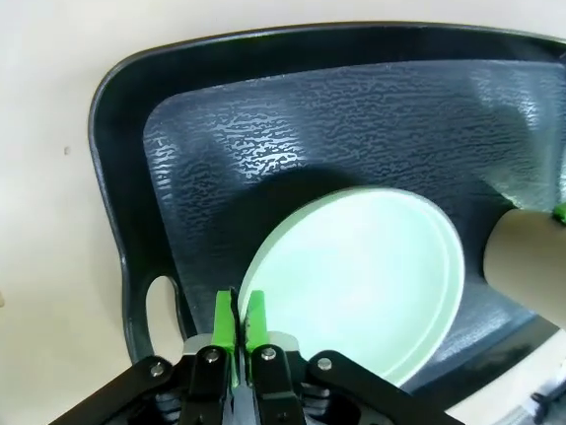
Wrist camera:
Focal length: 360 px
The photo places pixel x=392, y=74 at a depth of 0.191 meters.
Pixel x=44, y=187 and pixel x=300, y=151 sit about 0.134 meters from each other.
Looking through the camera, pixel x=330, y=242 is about 0.177 meters away.
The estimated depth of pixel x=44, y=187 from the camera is 0.152 meters.
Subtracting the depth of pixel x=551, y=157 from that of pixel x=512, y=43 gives -0.058 meters.
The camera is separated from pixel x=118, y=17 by 0.143 meters.
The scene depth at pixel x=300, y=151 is 0.185 meters.
